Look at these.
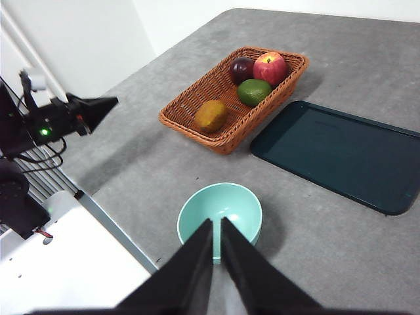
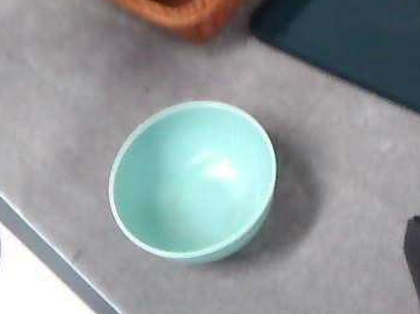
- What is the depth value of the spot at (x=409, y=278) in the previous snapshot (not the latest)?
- 345 mm.
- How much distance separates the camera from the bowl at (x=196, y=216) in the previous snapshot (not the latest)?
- 433 mm.
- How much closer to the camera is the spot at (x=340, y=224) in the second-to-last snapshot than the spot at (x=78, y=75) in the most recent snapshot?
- 126 mm.
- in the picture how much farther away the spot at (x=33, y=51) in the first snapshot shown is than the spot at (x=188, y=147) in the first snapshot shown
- 634 mm.
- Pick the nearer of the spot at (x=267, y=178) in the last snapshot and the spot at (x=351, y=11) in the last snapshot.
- The spot at (x=267, y=178) in the last snapshot.
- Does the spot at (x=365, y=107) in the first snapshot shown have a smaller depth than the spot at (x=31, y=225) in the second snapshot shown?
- No.
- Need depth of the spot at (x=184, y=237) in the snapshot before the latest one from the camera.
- 402 mm.
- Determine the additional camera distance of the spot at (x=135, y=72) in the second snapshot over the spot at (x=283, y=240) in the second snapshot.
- 115 mm.
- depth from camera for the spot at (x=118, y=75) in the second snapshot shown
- 525 mm.
